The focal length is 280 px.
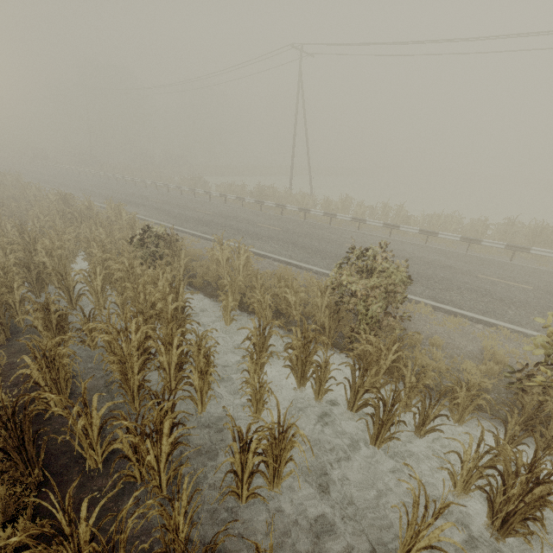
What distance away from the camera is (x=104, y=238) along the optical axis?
447 inches

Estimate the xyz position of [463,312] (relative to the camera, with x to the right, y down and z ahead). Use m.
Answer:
(6.07, 1.16, 8.97)

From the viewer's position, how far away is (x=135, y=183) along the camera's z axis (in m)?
31.0

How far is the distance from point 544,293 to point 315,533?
11689 millimetres

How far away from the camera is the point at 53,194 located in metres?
16.7

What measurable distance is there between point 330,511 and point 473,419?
376cm

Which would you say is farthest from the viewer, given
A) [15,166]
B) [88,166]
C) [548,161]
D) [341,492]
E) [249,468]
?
[548,161]

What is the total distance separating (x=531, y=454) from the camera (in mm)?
5305

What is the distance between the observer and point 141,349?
6.17 metres

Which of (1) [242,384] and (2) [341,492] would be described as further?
(1) [242,384]

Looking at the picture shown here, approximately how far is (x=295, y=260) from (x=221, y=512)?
9427mm

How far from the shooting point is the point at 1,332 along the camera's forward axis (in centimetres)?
718

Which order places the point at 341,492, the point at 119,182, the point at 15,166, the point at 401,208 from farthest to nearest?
the point at 15,166 > the point at 119,182 > the point at 401,208 > the point at 341,492

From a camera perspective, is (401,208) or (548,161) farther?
(548,161)

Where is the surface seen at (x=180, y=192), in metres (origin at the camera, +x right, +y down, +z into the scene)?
(-10.06, -8.80, 28.88)

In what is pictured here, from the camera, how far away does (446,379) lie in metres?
6.43

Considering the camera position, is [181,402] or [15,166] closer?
[181,402]
